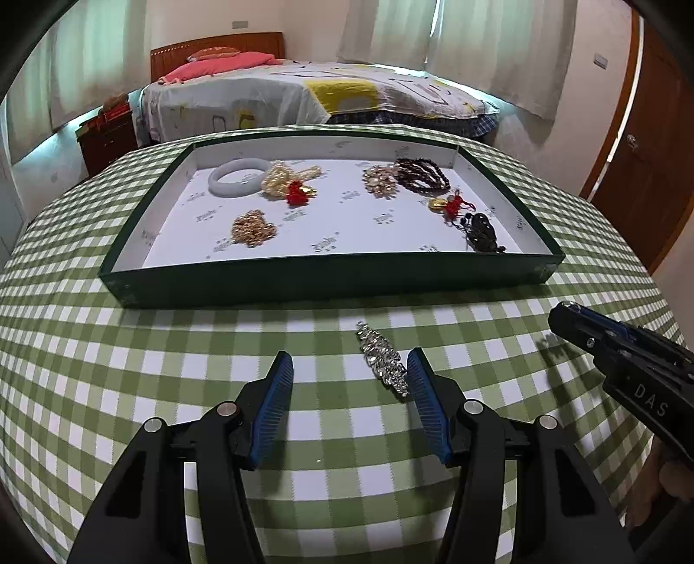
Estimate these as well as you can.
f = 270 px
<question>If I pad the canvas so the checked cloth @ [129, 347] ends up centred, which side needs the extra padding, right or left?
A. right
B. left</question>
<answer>B</answer>
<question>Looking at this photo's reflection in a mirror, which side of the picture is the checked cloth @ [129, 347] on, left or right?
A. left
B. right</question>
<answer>B</answer>
